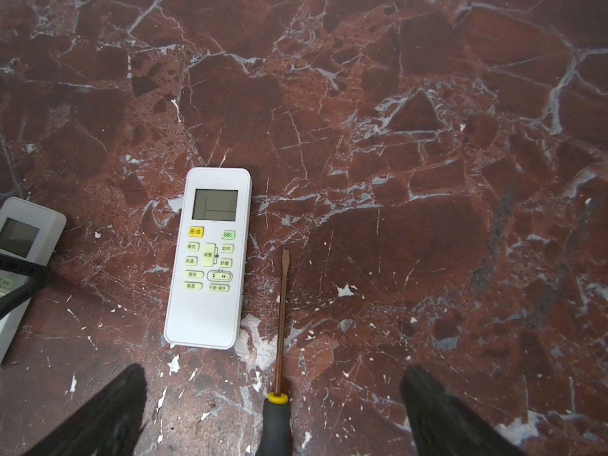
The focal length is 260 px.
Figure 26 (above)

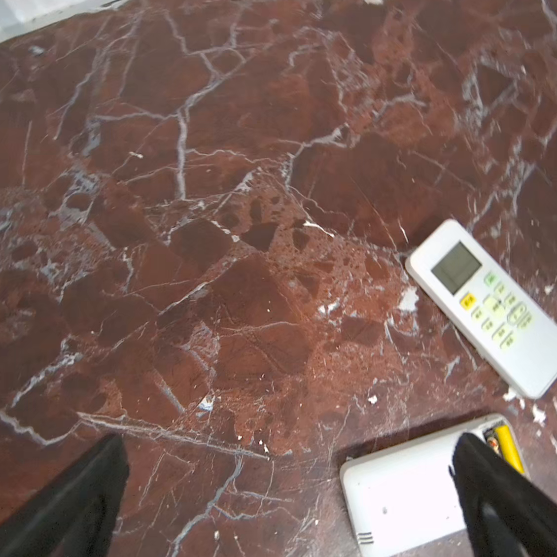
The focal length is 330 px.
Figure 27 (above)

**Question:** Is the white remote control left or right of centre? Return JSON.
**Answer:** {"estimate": "right"}

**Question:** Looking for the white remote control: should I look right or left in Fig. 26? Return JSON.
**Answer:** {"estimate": "left"}

